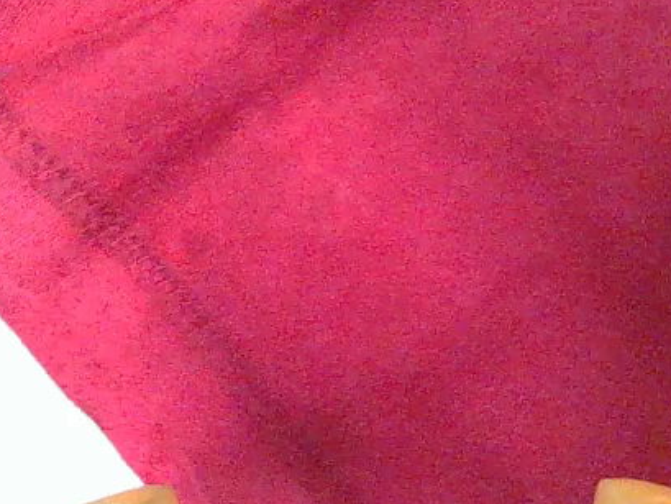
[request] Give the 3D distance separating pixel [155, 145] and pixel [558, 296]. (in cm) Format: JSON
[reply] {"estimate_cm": 9.5}
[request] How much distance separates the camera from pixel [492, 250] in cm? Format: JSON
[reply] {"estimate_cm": 14.3}
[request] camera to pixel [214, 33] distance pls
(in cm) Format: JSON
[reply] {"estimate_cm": 14.0}
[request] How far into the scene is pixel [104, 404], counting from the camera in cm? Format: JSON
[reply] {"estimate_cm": 14.0}
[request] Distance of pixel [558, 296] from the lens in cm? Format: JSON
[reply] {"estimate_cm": 14.4}
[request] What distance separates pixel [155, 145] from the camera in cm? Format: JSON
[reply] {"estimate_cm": 14.0}
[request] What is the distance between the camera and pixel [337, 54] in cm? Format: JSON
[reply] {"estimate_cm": 14.2}
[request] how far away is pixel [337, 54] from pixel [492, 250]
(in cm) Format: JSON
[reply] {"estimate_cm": 5.5}
